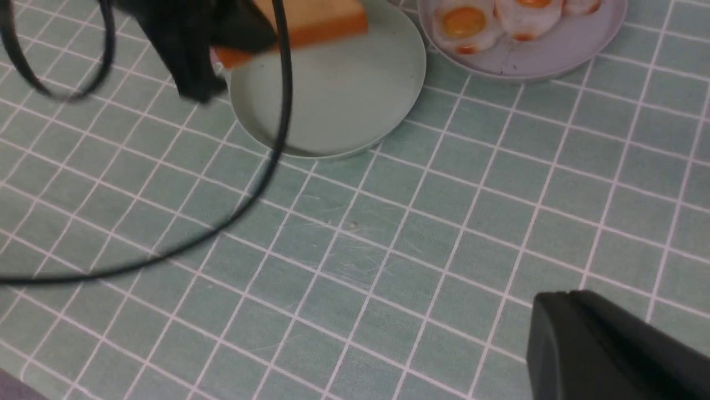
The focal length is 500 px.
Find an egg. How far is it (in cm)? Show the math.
Position in the image: (467, 25)
Endpoints: (435, 27), (501, 27)
Size in the image = 501 − 435 = 66 px
True size ≈ 6.2 cm
Distance from the camera = focal length × true size ÷ size in the image = 500 × 6.2 ÷ 66 = 47.0 cm
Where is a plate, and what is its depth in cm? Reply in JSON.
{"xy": [358, 74], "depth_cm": 48.5}
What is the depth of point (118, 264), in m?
0.46
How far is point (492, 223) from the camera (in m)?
0.41
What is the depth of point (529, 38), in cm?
46.7
